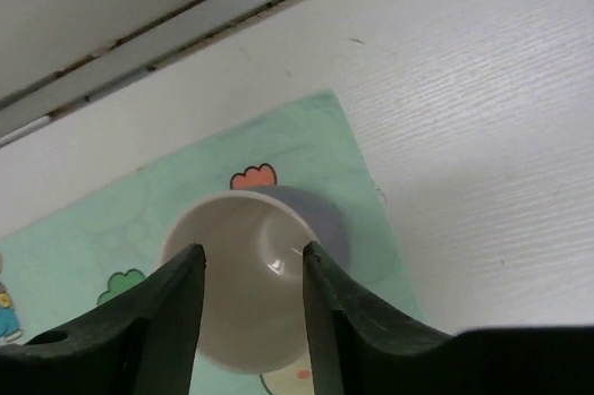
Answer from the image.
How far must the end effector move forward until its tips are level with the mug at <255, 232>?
About 7.3 centimeters
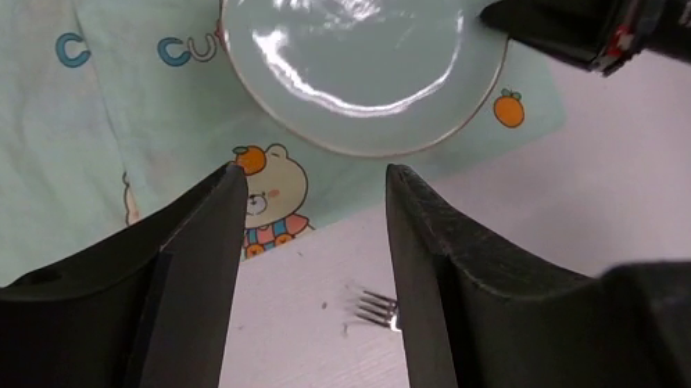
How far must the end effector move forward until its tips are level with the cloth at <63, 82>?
About 19.3 centimeters
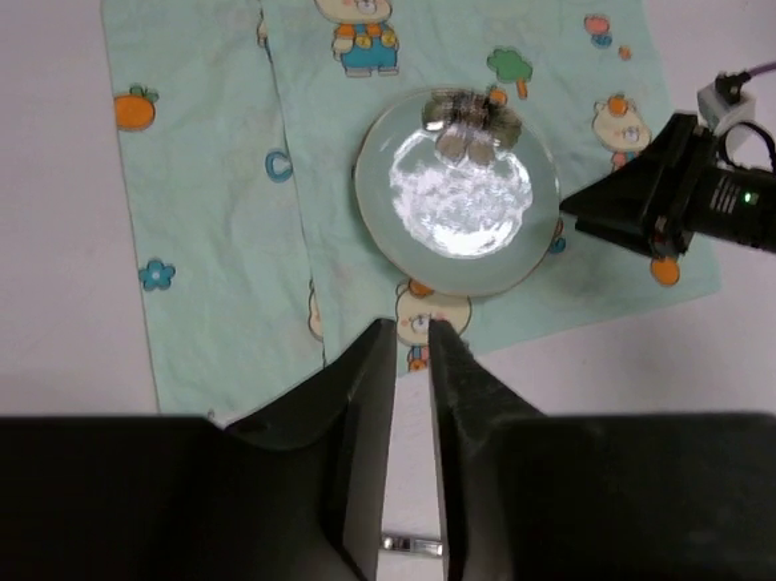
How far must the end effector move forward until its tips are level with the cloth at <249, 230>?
About 21.5 centimeters
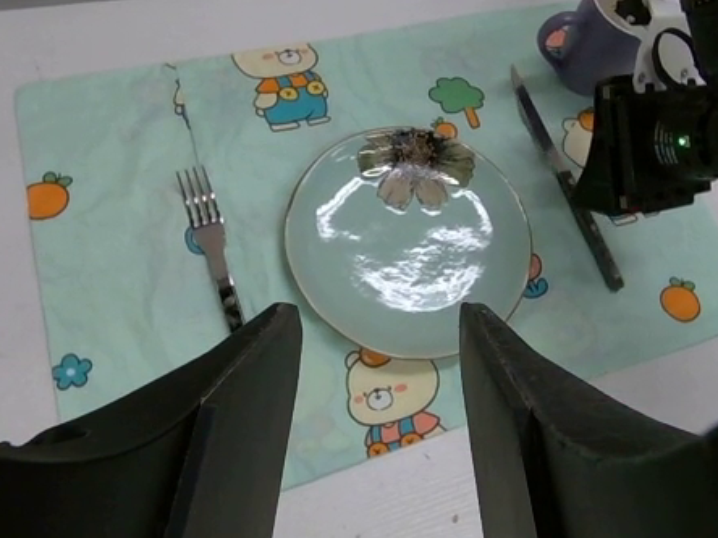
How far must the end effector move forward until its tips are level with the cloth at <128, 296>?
About 18.2 centimeters
